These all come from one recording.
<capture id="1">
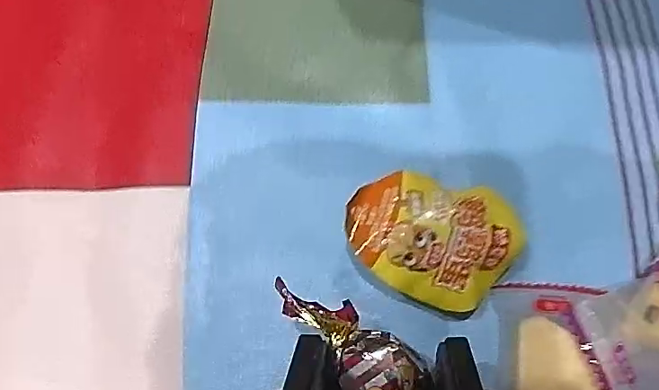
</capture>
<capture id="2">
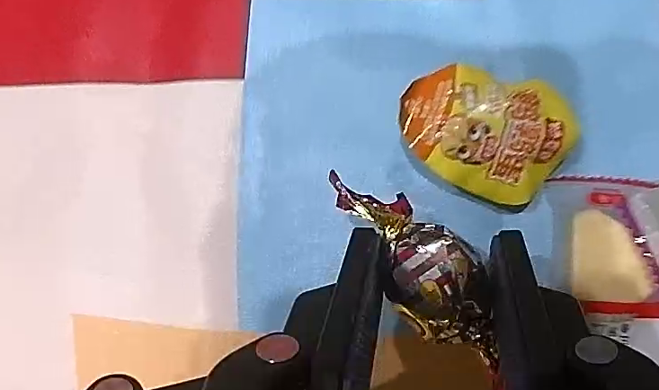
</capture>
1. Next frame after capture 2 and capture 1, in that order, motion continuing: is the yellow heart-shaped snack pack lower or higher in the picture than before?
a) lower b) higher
a
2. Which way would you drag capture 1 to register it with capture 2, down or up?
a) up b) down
a
